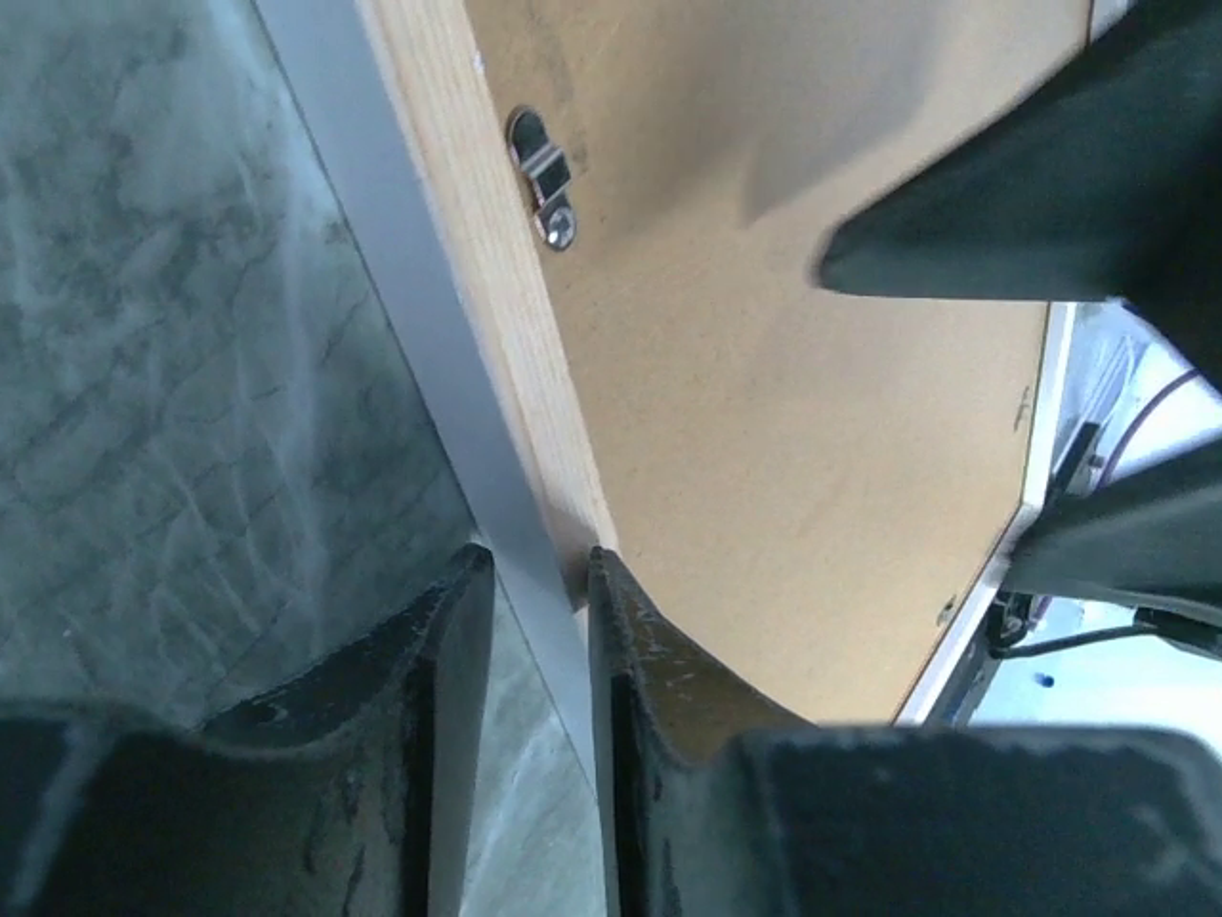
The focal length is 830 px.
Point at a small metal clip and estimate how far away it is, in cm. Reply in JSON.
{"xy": [535, 153], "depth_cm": 13.0}
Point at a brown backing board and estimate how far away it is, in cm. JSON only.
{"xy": [806, 415], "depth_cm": 22.9}
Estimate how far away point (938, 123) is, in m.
0.242
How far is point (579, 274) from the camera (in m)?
0.147
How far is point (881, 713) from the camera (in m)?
0.376
